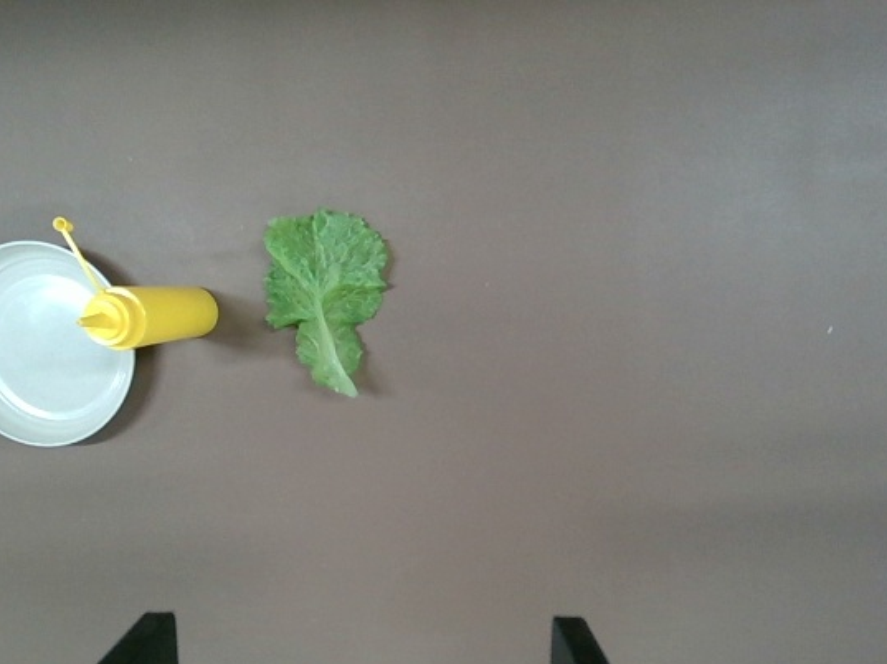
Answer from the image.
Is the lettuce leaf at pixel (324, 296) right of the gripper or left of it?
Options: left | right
left
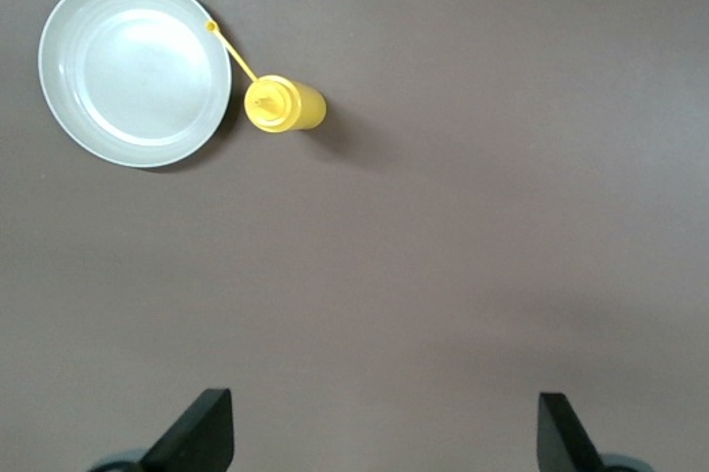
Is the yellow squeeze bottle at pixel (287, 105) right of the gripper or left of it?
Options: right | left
left
